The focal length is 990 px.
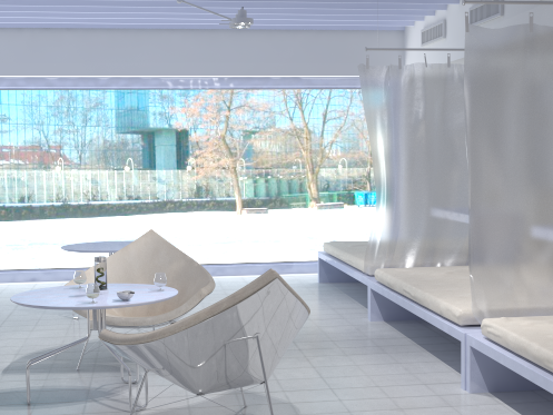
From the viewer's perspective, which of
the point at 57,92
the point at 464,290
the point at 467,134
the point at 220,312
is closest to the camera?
the point at 220,312

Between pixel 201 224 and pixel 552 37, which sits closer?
pixel 552 37

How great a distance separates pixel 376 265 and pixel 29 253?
5469mm

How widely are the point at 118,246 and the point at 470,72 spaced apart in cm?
358

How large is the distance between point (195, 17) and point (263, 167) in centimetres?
301

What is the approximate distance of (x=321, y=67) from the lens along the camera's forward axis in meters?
9.90

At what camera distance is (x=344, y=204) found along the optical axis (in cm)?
1182

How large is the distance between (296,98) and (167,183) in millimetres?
1813

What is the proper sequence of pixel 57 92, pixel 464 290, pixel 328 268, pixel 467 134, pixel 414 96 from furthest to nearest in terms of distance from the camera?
pixel 57 92 > pixel 328 268 > pixel 414 96 > pixel 464 290 > pixel 467 134

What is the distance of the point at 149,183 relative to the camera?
11.5 metres

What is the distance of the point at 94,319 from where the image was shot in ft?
16.3

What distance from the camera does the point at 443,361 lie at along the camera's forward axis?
5758mm

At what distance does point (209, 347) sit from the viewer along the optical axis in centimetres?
404

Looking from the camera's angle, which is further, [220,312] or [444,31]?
[444,31]

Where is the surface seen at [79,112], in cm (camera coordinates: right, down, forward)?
(-225, -108, 1135)

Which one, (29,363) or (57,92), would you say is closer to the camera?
(29,363)

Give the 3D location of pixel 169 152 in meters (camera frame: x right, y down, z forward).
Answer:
(-1.24, -0.63, 11.51)

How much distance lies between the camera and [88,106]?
11.4 meters

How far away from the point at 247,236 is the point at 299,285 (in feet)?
8.42

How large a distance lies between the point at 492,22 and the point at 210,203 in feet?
16.3

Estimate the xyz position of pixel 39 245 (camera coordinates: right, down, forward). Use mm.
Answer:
(-2714, 436, 11367)

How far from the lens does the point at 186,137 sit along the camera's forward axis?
11526mm

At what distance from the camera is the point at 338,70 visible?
9925 millimetres
